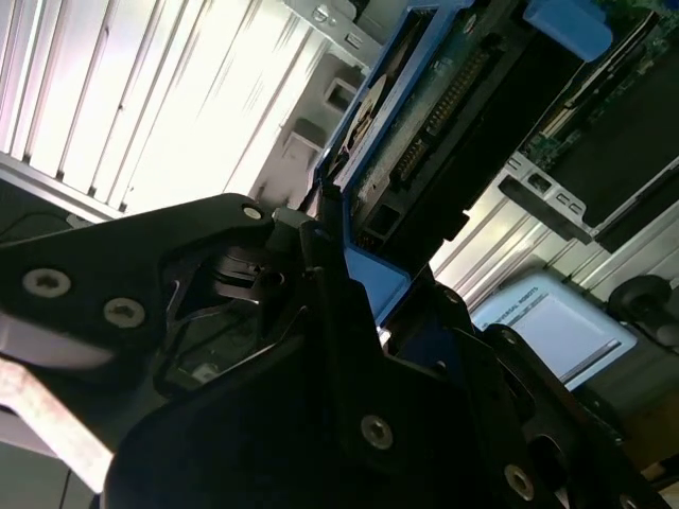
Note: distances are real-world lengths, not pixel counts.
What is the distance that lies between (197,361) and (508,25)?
1862 mm

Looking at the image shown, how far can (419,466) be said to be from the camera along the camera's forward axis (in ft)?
0.22

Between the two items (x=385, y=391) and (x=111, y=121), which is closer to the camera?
(x=385, y=391)

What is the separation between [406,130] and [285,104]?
14.71 inches

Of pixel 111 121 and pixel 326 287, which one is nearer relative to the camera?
pixel 326 287

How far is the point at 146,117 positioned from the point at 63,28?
0.11m

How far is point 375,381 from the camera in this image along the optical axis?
7.4 cm

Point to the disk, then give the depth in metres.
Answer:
(424, 127), 0.117 metres

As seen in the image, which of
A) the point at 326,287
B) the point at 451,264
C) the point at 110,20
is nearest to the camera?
the point at 326,287

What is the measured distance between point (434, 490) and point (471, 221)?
0.51 m

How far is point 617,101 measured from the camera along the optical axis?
17.09 inches

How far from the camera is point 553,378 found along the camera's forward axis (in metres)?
0.11

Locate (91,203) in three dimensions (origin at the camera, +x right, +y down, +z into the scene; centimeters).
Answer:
(-31.4, -6.3, 53.4)

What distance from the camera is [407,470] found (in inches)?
2.48

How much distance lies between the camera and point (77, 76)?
0.46 meters

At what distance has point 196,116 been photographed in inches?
18.76

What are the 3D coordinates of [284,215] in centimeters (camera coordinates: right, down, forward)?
(-1.5, -1.1, 12.4)

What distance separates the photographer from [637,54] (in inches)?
16.22
